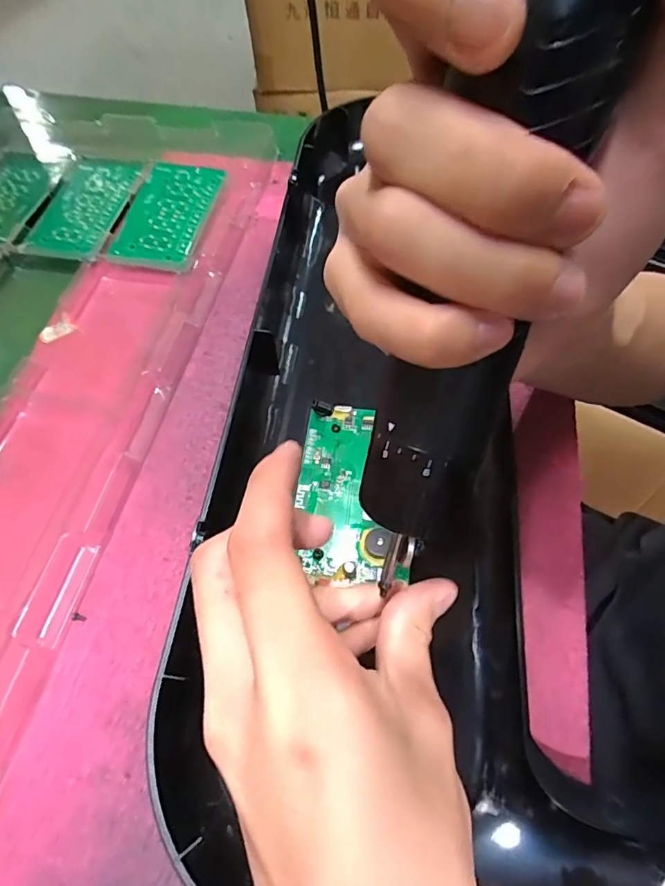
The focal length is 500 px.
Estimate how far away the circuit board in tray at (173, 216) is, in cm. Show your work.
Edge pixels: (188, 164), (143, 266)
Real span: about 8.6 cm
Span in pixels = sqrt((188 - 143)^2 + (266 - 164)^2) = 111 px
Distance from the camera = focal length * real span / span in pixels = 500 * 8.6 / 111 = 38.7 cm
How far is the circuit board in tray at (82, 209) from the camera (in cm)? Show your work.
Edge pixels: (23, 250), (141, 166)
Real span: about 11.4 cm
Span in pixels = sqrt((141 - 23)^2 + (250 - 166)^2) = 145 px
Distance from the camera = focal length * real span / span in pixels = 500 * 11.4 / 145 = 39.3 cm
